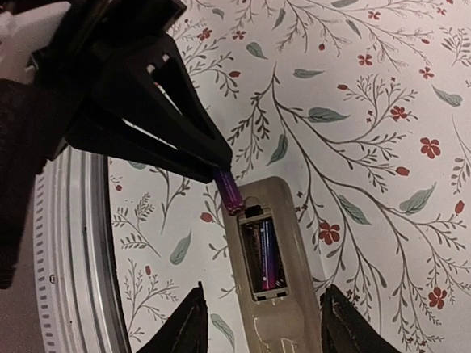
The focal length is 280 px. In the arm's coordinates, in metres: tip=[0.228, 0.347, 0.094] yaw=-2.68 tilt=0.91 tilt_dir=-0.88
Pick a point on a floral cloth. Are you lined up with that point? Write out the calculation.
Floral cloth: pixel (356, 82)
Spot straight below the gripper: (294, 289)
Offset right in the image ≈ 0.060 m
Offset up in the image ≈ 0.150 m
Image right, in the arm's axes = (cos(yaw), sin(yaw)) = (cos(-2.68), sin(-2.68)) = (-0.895, -0.445)
Image up, in the arm's axes = (-sin(yaw), cos(yaw)) = (0.445, -0.895)
Move = offset right * image right + offset up * image up = 0.060 * (-0.895, -0.445) + 0.150 * (0.445, -0.895) = (0.013, -0.161) m
Target = tip + move = (0.228, 0.347) + (0.013, -0.161) = (0.241, 0.186) m
Length of the move = sqrt(0.013^2 + (-0.161)^2) = 0.162 m
Lined up (within 0.02 m)? 0.162 >= 0.02, so no
